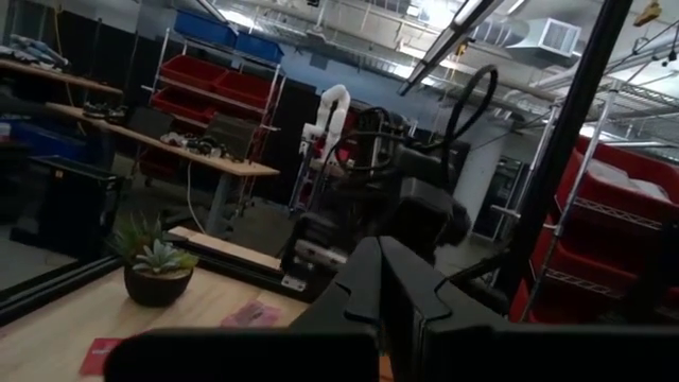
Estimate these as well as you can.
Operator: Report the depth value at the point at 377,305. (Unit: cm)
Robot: It's roughly 6.6 cm from the lens.
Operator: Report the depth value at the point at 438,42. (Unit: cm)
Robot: It's roughly 318.3 cm from the lens.
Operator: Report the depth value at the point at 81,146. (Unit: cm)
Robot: It's roughly 259.2 cm from the lens.
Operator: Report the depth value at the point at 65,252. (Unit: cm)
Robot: It's roughly 206.5 cm from the lens.
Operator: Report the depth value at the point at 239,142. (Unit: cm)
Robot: It's roughly 300.8 cm from the lens.
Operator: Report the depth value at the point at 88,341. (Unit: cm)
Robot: It's roughly 43.4 cm from the lens.
